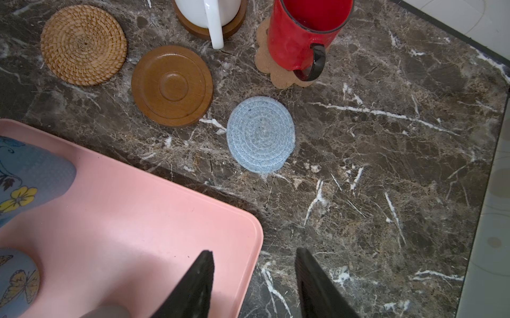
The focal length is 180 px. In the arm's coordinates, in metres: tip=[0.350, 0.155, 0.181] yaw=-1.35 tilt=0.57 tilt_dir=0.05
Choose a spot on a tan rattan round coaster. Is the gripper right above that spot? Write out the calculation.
Tan rattan round coaster: at (84, 43)
Going straight down, the gripper lands at: (241, 205)
Error right in the picture: about -0.217 m
Error up in the picture: about 0.213 m
Picture right, in the arm's axes = (cos(yaw), sin(yaw)) = (cos(-1.35), sin(-1.35)) = (0.219, -0.976)
Picture up, in the arm's axes = (-sin(yaw), cos(yaw)) = (0.976, 0.219)
Move = error right * picture right + error up * picture up = -0.217 * (0.219, -0.976) + 0.213 * (0.976, 0.219) = (0.160, 0.258) m
Goal = tip + move = (0.350, 0.155) + (0.160, 0.258) = (0.510, 0.413) m
Distance to move = sqrt(0.160^2 + 0.258^2) = 0.304 m
Lined up (within 0.02 m)? 0.304 >= 0.02, so no
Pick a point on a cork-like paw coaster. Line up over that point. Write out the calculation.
Cork-like paw coaster: at (284, 77)
Going straight down, the gripper lands at: (241, 205)
Error right in the picture: about 0.066 m
Error up in the picture: about 0.182 m
Picture right, in the arm's axes = (cos(yaw), sin(yaw)) = (cos(-1.35), sin(-1.35)) = (0.219, -0.976)
Picture up, in the arm's axes = (-sin(yaw), cos(yaw)) = (0.976, 0.219)
Move = error right * picture right + error up * picture up = 0.066 * (0.219, -0.976) + 0.182 * (0.976, 0.219) = (0.192, -0.025) m
Goal = tip + move = (0.350, 0.155) + (0.192, -0.025) = (0.542, 0.130) m
Distance to move = sqrt(0.192^2 + (-0.025)^2) = 0.194 m
Lined up before moving (within 0.02 m)? 0.194 >= 0.02, so no
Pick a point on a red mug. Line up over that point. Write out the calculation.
Red mug: at (289, 40)
Going straight down, the gripper lands at: (241, 205)
Error right in the picture: about 0.054 m
Error up in the picture: about 0.192 m
Picture right, in the arm's axes = (cos(yaw), sin(yaw)) = (cos(-1.35), sin(-1.35)) = (0.219, -0.976)
Picture up, in the arm's axes = (-sin(yaw), cos(yaw)) = (0.976, 0.219)
Move = error right * picture right + error up * picture up = 0.054 * (0.219, -0.976) + 0.192 * (0.976, 0.219) = (0.199, -0.011) m
Goal = tip + move = (0.350, 0.155) + (0.199, -0.011) = (0.549, 0.144) m
Distance to move = sqrt(0.199^2 + (-0.011)^2) = 0.199 m
Lined up before moving (within 0.02 m)? 0.199 >= 0.02, so no
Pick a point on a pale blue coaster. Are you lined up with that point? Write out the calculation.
Pale blue coaster: at (261, 135)
Going straight down, the gripper lands at: (241, 205)
Error right in the picture: about 0.030 m
Error up in the picture: about 0.098 m
Picture right, in the arm's axes = (cos(yaw), sin(yaw)) = (cos(-1.35), sin(-1.35)) = (0.219, -0.976)
Picture up, in the arm's axes = (-sin(yaw), cos(yaw)) = (0.976, 0.219)
Move = error right * picture right + error up * picture up = 0.030 * (0.219, -0.976) + 0.098 * (0.976, 0.219) = (0.102, -0.008) m
Goal = tip + move = (0.350, 0.155) + (0.102, -0.008) = (0.452, 0.147) m
Distance to move = sqrt(0.102^2 + (-0.008)^2) = 0.102 m
Lined up (within 0.02 m)? 0.102 >= 0.02, so no
